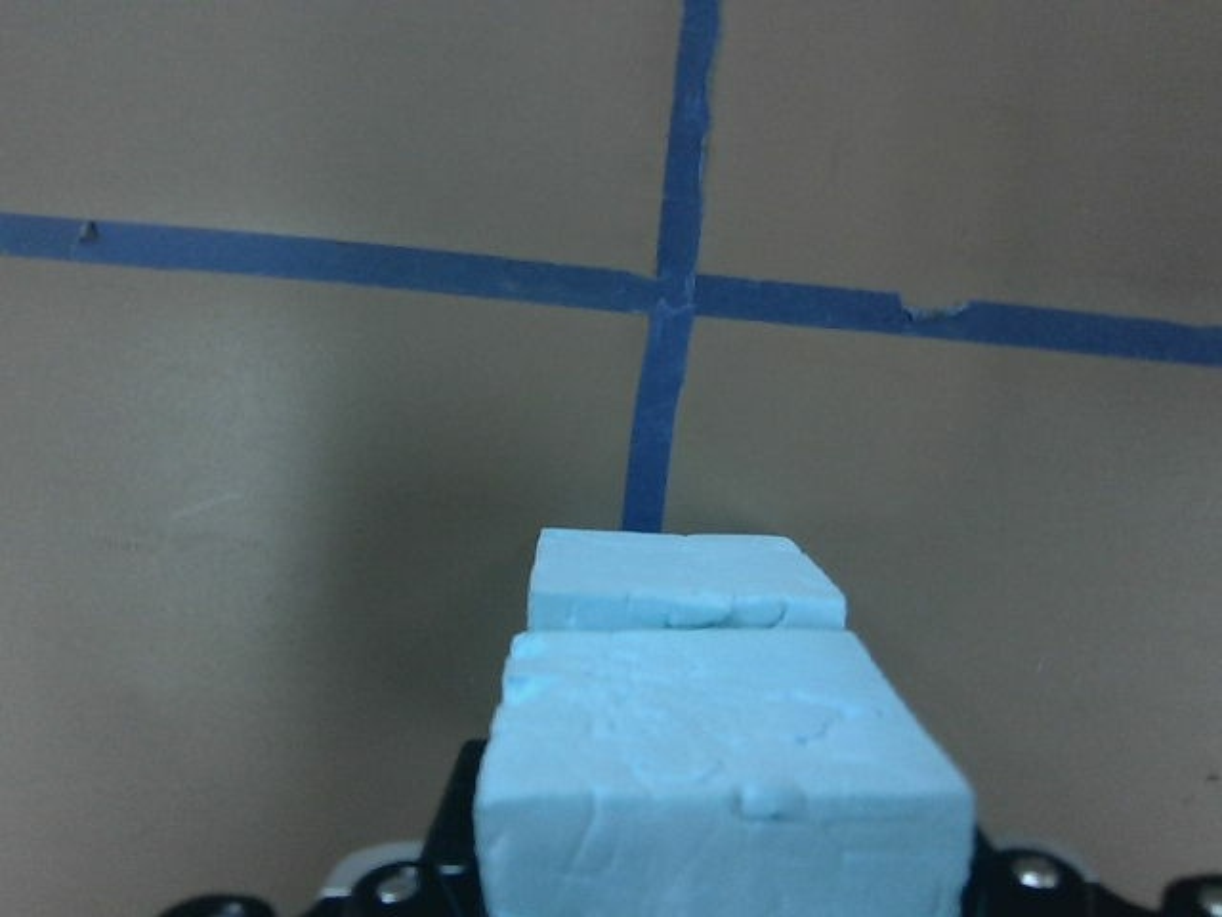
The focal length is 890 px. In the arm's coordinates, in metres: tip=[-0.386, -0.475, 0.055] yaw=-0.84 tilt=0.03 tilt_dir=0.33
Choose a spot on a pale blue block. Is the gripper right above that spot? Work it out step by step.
Pale blue block: pixel (716, 791)
Spot straight below the gripper: (664, 670)
Offset right in the image ≈ 0.000 m
Offset up in the image ≈ 0.020 m (measured in the arm's xy plane; from this camera angle, the point appears below the landing spot)
Image right, in the arm's axes = (cos(yaw), sin(yaw)) = (cos(-0.84), sin(-0.84)) = (0.667, -0.745)
Image up, in the arm's axes = (-sin(yaw), cos(yaw)) = (0.745, 0.667)
Move = offset right * image right + offset up * image up = 0.000 * (0.667, -0.745) + 0.020 * (0.745, 0.667) = (0.015, 0.013) m
Goal = tip + move = (-0.386, -0.475) + (0.015, 0.013) = (-0.371, -0.462) m
Length of the move = sqrt(0.015^2 + 0.013^2) = 0.01985 m
Lined up (within 0.02 m)? 0.01985 < 0.02, so yes
